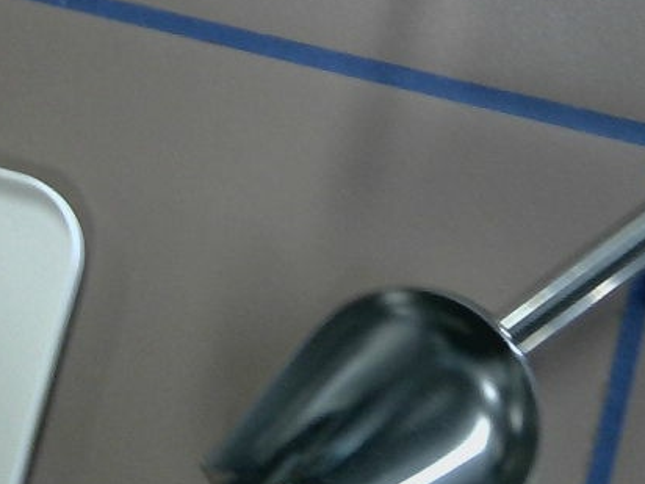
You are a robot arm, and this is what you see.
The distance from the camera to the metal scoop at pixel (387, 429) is 30 cm.
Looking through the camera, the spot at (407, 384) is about 30 cm away.
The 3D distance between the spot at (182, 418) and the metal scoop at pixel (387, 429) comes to 10 cm.
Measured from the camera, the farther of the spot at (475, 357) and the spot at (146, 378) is the spot at (146, 378).
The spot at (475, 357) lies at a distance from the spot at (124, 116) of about 19 cm.
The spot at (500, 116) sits 31 cm from the camera.
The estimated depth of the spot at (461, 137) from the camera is 32 cm.
